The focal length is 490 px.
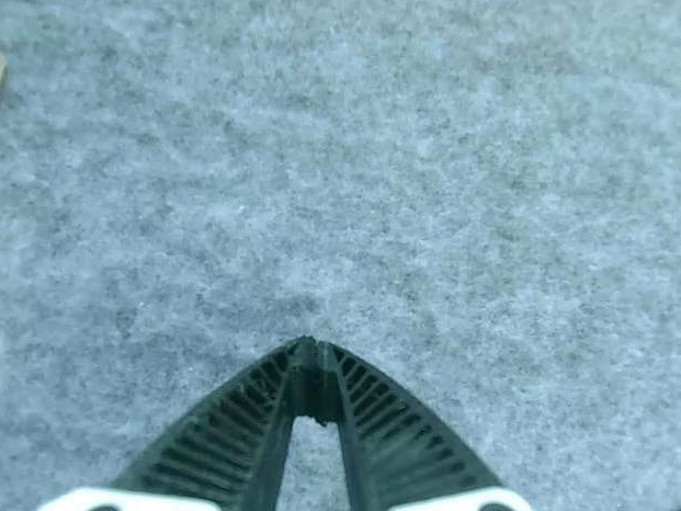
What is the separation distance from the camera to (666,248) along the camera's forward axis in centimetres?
14.8

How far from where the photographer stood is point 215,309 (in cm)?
14.0

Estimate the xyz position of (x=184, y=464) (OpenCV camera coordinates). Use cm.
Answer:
(-2.6, 3.5, 8.3)

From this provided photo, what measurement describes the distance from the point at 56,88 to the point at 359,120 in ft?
0.310

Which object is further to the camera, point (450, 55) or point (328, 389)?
point (450, 55)

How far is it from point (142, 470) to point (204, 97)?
11.4 cm

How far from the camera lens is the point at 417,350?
0.140 meters

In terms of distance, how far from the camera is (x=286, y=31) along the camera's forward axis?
16.3cm

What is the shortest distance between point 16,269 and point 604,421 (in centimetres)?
17.0

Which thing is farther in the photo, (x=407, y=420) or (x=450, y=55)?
(x=450, y=55)

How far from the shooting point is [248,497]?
78mm

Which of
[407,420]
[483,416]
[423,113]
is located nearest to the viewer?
[407,420]

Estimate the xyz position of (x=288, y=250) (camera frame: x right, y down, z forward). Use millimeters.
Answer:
(-15, -1, 145)

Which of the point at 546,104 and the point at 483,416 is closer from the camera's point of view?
the point at 483,416

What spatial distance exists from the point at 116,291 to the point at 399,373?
0.082 m

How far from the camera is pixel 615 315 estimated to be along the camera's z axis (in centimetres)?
14.3

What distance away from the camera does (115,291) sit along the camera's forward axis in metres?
0.140

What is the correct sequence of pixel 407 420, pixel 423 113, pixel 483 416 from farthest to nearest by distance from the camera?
pixel 423 113 > pixel 483 416 > pixel 407 420

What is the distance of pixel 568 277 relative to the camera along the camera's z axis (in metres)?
0.146

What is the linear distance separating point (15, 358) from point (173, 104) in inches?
3.35

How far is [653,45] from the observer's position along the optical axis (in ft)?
0.543

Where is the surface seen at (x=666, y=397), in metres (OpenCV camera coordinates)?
(0.092, 0.040, 0.138)

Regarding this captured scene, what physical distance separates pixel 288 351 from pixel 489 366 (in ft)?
0.196
